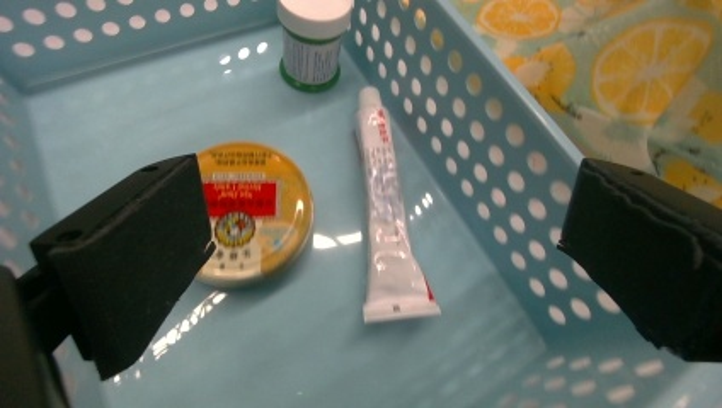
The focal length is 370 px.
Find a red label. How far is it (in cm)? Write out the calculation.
Pixel: (249, 198)
Edges: (240, 182), (240, 211)
Size in pixels = 211 − 182 = 29 px
Physical size ≈ 1.4 cm
Depth = focal length × physical size / size in pixels = 370 × 1.4 / 29 = 17.9 cm
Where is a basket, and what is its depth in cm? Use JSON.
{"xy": [142, 82], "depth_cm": 22.2}
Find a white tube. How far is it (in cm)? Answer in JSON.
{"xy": [399, 296], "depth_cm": 17.0}
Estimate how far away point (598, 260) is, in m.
0.075
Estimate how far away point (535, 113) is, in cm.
14.1
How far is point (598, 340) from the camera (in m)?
0.148
